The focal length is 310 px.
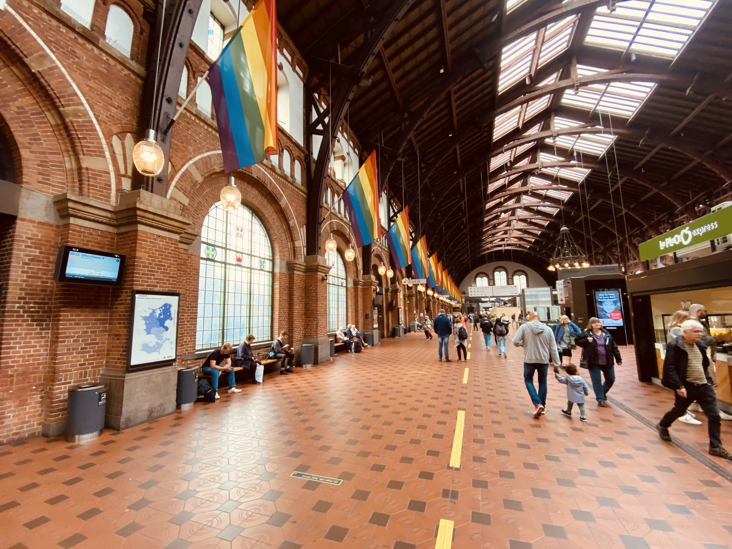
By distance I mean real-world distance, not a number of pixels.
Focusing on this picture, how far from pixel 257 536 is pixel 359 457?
60.4 inches

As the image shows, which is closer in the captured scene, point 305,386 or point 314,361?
point 305,386

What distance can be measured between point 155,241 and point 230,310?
11.1 feet

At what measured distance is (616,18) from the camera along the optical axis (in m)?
13.1

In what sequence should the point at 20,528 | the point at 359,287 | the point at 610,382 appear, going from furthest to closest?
the point at 359,287 > the point at 610,382 > the point at 20,528

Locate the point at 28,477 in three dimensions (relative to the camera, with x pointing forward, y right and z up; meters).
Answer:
(3.31, -3.56, -2.14)

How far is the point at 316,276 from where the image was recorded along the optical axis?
1084 cm

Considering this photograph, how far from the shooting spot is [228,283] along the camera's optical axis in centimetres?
841

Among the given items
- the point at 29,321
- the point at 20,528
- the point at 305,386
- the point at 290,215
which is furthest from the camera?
the point at 290,215

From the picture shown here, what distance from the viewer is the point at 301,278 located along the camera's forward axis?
35.1 ft

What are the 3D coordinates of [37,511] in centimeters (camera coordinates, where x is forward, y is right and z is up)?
(272, -285, -205)

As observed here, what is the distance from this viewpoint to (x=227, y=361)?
22.7ft

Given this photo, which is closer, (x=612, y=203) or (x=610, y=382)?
(x=610, y=382)

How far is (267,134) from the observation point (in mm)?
5777

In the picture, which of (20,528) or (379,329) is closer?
(20,528)

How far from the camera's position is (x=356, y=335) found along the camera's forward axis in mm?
14125

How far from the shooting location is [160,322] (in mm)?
5371

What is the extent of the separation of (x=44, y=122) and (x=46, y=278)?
7.62ft

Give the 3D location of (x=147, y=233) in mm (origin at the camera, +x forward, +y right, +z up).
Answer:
(5258, -3663, 681)

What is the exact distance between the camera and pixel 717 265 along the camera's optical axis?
484 centimetres

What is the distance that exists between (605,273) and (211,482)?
19.7 m

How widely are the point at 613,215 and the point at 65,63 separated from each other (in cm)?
3136

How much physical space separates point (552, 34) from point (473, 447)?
60.8 feet
